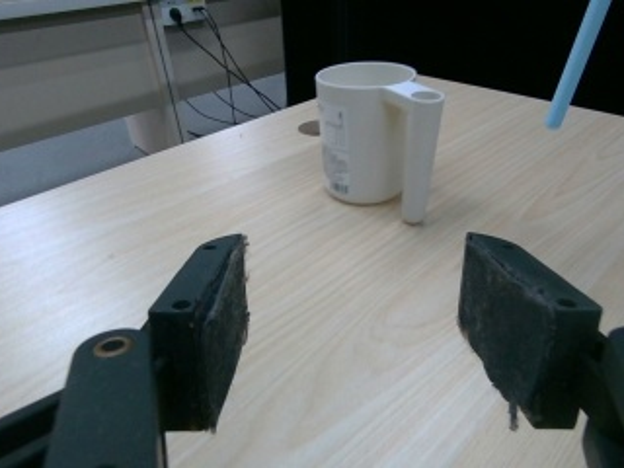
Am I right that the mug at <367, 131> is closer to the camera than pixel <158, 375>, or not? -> No
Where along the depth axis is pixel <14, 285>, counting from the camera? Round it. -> 29 cm
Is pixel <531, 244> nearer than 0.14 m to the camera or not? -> No
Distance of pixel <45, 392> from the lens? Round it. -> 22 cm
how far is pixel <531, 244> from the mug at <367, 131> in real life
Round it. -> 14 cm
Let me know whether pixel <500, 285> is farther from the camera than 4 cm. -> Yes
